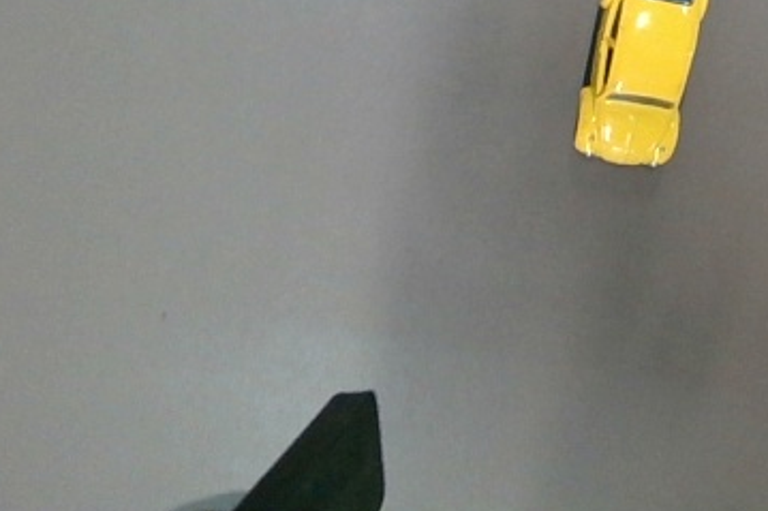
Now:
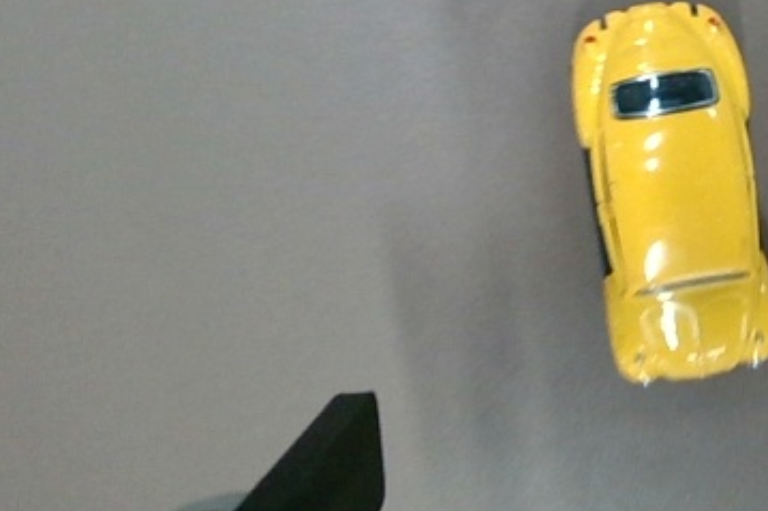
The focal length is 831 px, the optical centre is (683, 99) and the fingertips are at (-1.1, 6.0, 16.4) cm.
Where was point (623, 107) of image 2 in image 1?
out of view
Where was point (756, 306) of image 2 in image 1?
[665, 132]
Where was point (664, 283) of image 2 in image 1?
[625, 96]
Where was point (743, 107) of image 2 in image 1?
[701, 12]
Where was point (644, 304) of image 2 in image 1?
[608, 107]
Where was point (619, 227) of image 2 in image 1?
[612, 55]
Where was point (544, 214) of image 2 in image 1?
[560, 39]
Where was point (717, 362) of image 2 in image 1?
[631, 157]
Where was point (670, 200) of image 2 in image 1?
[644, 51]
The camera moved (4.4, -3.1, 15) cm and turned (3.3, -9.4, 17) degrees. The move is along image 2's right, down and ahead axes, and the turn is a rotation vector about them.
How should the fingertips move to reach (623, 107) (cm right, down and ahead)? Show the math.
In image 1: out of view, so can't triangulate
Depth ≈ 20.4 cm
Right of the camera = (x - centre x) × depth / focal length = (623 - 683) × 20.4 / 831 = -1.5 cm
Down from the camera = (y - centre y) × depth / focal length = (107 - 99) × 20.4 / 831 = 0.2 cm
From the fingertips = (right, down, depth) - fingertips = (-1.5, 0.2, 20.4) - (-1.1, 6.0, 16.4) = (-0.4, -5.8, 4.0) cm
Is that point where the fingertips would close? no
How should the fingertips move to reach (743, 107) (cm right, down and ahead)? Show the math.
In image 1: (701, 12)
Lens distortion: small
Corrected for the turn = (701, 12) rotated by (-3.3, 9.4, -17) degrees = (817, 37)
Disparity in x = 817 - 743 = 74 px
Pixels from centre = 817 - 683 = 134 px
Depth = (focal length × move right - pixels from centre × move ahead) / disparity = (831 × 4.4 - 134 × 15) / 74 = (3656.4 - 2010) / 74 = 1646.4 / 74 = 22.2 cm
Right of the camera = (x - centre x) × depth / focal length = (743 - 683) × 22.2 / 831 = 1.6 cm
Down from the camera = (y - centre y) × depth / focal length = (107 - 99) × 22.2 / 831 = 0.2 cm
From the fingertips = (right, down, depth) - fingertips = (1.6, 0.2, 22.2) - (-1.1, 6.0, 16.4) = (2.7, -5.8, 5.8) cm
Is that point where the fingertips would close? no
